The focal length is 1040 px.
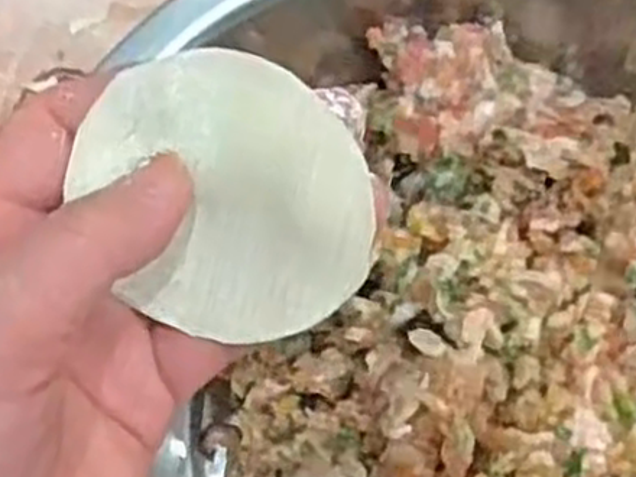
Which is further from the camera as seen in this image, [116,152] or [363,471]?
[363,471]

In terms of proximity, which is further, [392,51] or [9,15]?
[9,15]

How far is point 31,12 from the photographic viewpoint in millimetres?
378

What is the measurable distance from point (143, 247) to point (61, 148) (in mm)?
36

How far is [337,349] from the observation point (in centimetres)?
29.9

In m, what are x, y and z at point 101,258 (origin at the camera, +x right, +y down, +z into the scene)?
(-0.045, 0.004, 0.213)

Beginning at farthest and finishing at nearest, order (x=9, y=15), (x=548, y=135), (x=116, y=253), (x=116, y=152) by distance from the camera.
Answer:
(x=9, y=15) > (x=548, y=135) > (x=116, y=152) > (x=116, y=253)

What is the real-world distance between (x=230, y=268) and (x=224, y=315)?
0.040 feet

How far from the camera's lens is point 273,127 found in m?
0.23

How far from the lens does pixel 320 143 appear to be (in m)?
0.23

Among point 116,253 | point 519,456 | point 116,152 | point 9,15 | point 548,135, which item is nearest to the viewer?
point 116,253

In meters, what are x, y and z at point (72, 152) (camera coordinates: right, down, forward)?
(-0.057, -0.020, 0.238)

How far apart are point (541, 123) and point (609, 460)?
9.9 cm

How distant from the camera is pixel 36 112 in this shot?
0.24 meters

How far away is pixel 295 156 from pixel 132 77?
4.2 cm

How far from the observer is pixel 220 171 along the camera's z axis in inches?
9.28

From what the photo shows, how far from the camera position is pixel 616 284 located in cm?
31.7

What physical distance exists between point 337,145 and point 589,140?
0.368ft

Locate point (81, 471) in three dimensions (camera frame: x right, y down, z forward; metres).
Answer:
(-0.054, 0.053, 0.232)

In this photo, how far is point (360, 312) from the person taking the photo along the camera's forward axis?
29.4 centimetres

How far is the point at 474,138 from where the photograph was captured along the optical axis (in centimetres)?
32.8

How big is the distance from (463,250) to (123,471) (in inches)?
4.71

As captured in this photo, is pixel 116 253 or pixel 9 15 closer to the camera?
pixel 116 253
